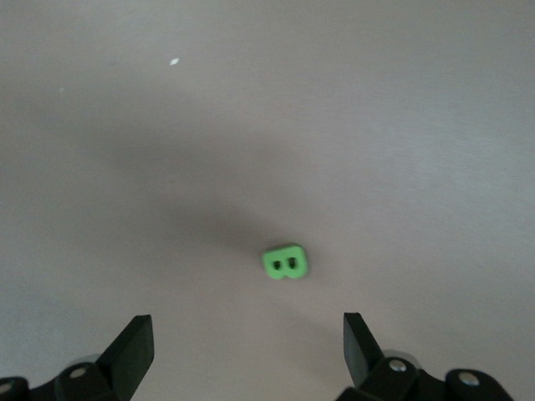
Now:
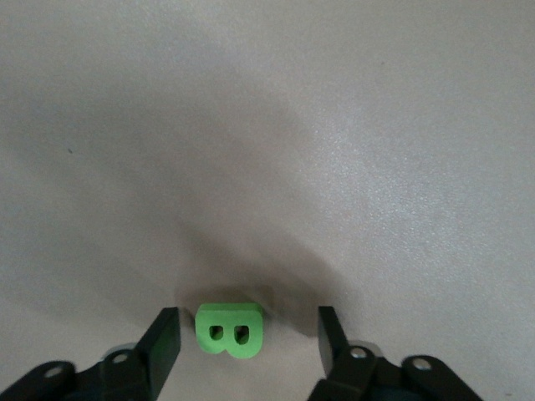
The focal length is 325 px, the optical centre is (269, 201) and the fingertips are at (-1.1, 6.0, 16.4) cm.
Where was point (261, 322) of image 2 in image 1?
[302, 252]
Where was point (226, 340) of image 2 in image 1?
[284, 268]
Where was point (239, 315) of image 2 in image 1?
[288, 252]
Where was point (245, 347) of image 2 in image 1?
[296, 270]
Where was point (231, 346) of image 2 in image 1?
[288, 271]
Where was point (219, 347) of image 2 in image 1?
[281, 273]
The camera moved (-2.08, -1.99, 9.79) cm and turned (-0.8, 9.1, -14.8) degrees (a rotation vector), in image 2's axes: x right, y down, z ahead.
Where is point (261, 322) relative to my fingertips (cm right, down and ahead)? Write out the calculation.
Match in image 1: (302, 252)
Lens distortion: small
Corrected for the turn = (302, 252) rotated by (0.8, -9.1, 14.8) degrees = (237, 247)
Shift in y = 247 - 322 = -75 px
Pixels from centre = 247 - 201 = 46 px
Depth = (focal length · move down - pixels from centre · move ahead) / shift = (325 · (-1.99) - 46 · 9.79) / (-75) = (-646.75 - 450.34) / (-75) = -1097.09 / (-75) = 14.6 cm
Right of the camera = (x - centre x) · depth / focal length = (261 - 269) · 14.6 / 325 = -0.4 cm
Down from the camera = (y - centre y) · depth / focal length = (322 - 201) · 14.6 / 325 = 5.4 cm
Offset = (right, down, depth) - fingertips = (-0.4, 5.4, 14.6) - (-1.1, 6.0, 16.4) = (0.7, -0.6, -1.8) cm
If I closed now, would that point be between the fingertips? yes
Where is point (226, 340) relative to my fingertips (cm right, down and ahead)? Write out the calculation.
Match in image 1: (284, 268)
Lens distortion: small
Corrected for the turn = (284, 268) rotated by (0.8, -9.1, 14.8) degrees = (216, 259)
Shift in y = 259 - 340 = -81 px
Pixels from centre = 259 - 201 = 58 px
Depth = (focal length · move down - pixels from centre · move ahead) / shift = (325 · (-1.99) - 58 · 9.79) / (-81) = (-646.75 - 567.82) / (-81) = -1214.57 / (-81) = 15.0 cm
Right of the camera = (x - centre x) · depth / focal length = (226 - 269) · 15.0 / 325 = -2.0 cm
Down from the camera = (y - centre y) · depth / focal length = (340 - 201) · 15.0 / 325 = 6.4 cm
Offset = (right, down, depth) - fingertips = (-2.0, 6.4, 15.0) - (-1.1, 6.0, 16.4) = (-0.9, 0.4, -1.4) cm
If I closed now, would that point be between the fingertips? yes
